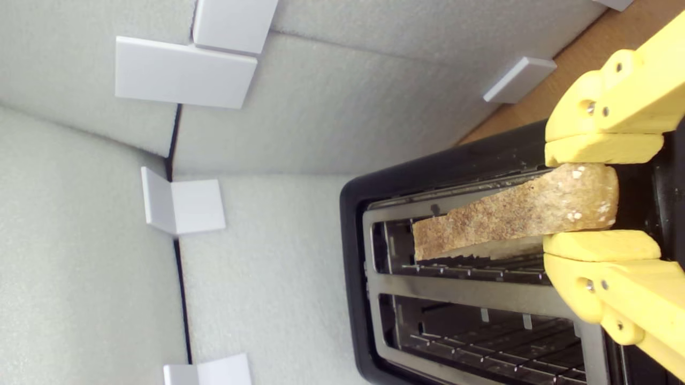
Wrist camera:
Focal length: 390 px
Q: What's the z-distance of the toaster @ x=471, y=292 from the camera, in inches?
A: 12.1in.
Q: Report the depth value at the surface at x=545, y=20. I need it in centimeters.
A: 42.0cm.
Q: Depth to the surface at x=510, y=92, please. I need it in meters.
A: 0.505m.
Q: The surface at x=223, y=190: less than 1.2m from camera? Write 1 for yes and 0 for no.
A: 1
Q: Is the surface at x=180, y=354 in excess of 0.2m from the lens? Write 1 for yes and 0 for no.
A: 1
